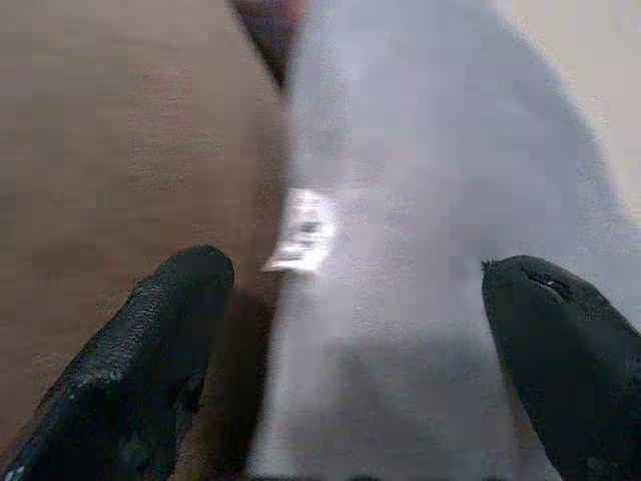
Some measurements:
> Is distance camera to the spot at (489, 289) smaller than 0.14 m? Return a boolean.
true
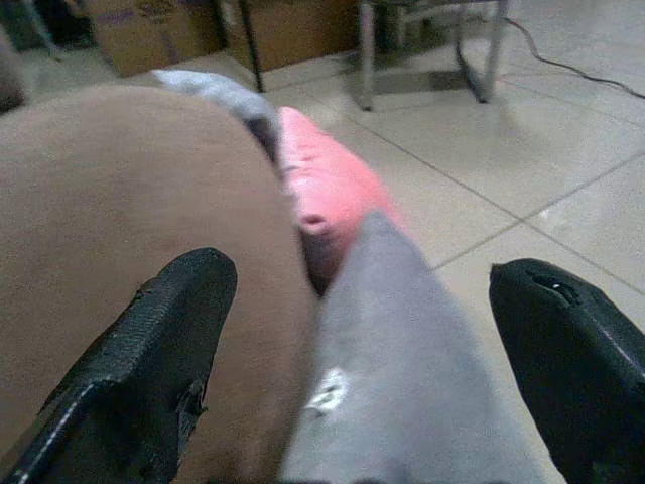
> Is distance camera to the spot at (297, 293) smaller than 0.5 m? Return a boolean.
true
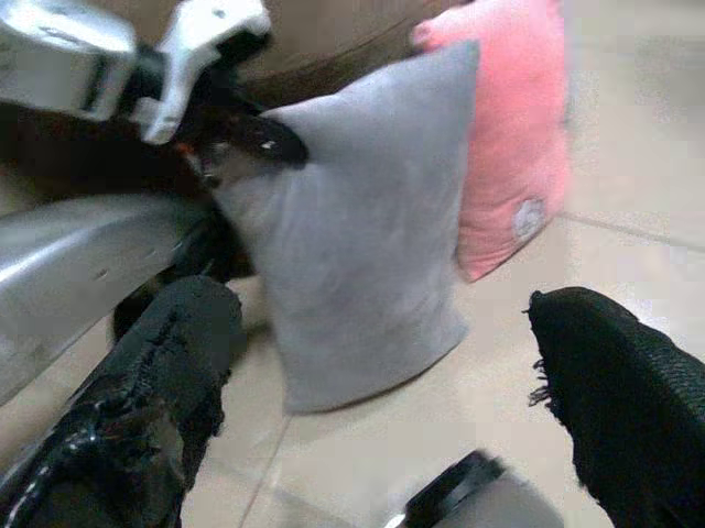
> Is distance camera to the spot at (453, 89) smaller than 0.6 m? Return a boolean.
true
